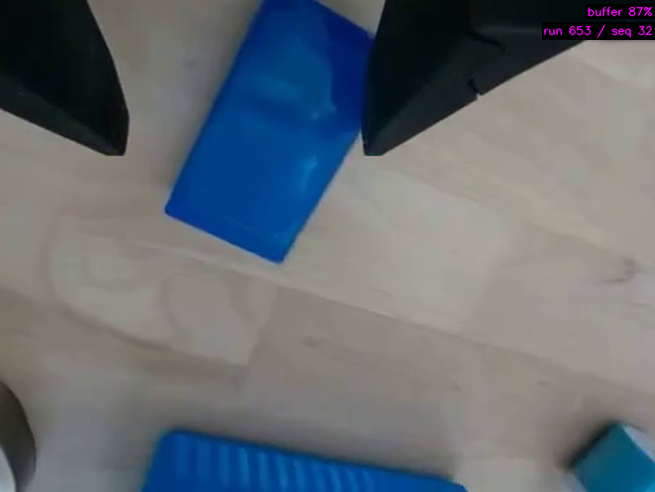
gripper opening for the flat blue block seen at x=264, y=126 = 33 mm
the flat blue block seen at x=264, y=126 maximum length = 60 mm
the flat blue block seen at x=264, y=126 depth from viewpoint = 114 mm
